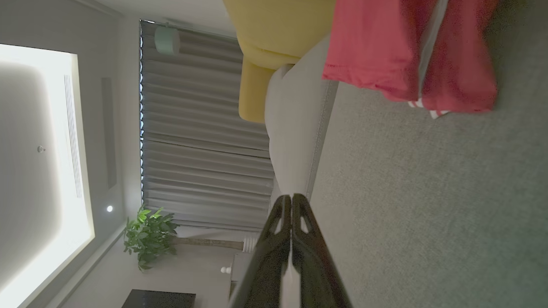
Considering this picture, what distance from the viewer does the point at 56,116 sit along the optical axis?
2.475 m

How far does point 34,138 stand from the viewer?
2229mm

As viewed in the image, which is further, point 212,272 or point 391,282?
point 212,272

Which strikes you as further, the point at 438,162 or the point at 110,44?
the point at 110,44

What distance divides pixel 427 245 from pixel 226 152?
3.853 m

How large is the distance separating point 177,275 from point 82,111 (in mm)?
2228

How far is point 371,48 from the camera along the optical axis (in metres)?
0.174

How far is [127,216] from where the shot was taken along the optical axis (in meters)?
4.009

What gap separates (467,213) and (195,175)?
13.459ft

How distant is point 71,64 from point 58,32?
0.291m

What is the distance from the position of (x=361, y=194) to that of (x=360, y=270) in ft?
0.224

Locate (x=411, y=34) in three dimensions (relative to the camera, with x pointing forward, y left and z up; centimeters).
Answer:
(12.7, -7.0, 6.1)

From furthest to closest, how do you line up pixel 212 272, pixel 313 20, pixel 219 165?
pixel 219 165 → pixel 212 272 → pixel 313 20

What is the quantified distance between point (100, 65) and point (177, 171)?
165.7 cm

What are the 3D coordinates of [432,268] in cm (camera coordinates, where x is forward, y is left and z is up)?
(13.1, -9.3, -6.7)

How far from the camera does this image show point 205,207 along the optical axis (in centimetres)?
413.1

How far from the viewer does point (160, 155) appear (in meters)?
3.866

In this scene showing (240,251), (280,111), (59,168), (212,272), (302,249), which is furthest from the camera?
(240,251)

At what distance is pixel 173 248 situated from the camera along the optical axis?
3.554m

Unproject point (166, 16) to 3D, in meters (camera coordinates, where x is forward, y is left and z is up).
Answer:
(2.857, 1.147, 1.479)

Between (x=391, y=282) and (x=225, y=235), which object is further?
(x=225, y=235)

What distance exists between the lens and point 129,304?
8.221ft

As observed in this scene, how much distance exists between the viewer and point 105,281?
112.01 inches
